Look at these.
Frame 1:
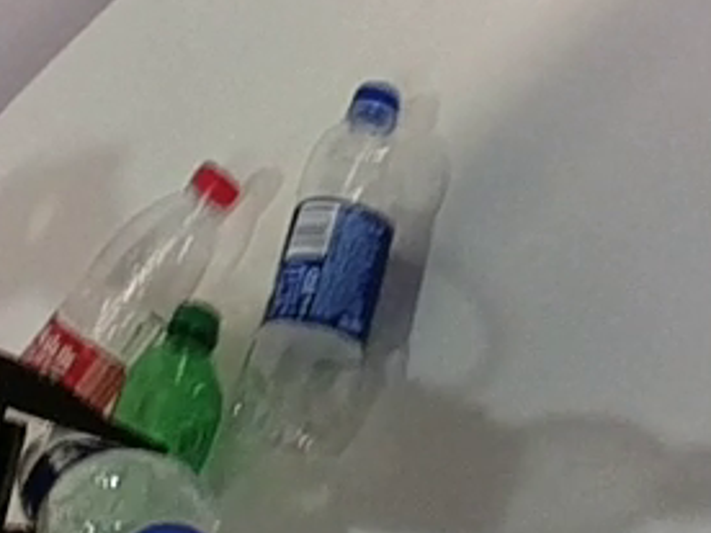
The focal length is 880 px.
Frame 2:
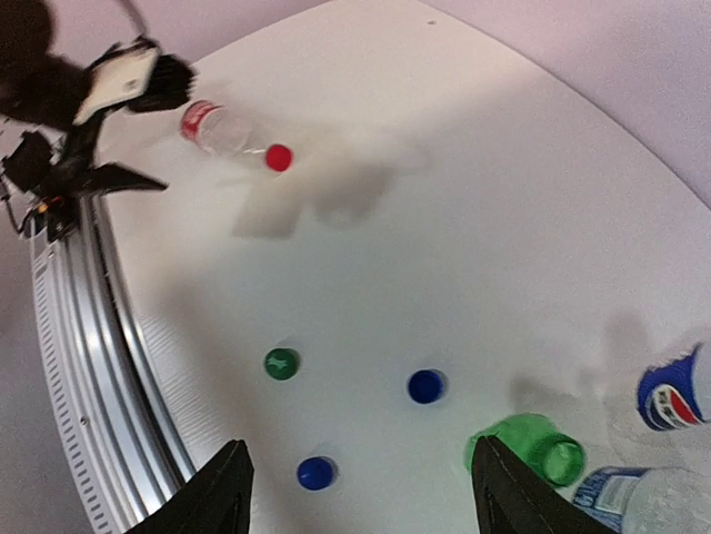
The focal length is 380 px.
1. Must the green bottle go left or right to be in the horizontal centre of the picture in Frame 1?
Right.
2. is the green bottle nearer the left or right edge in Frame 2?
Right.
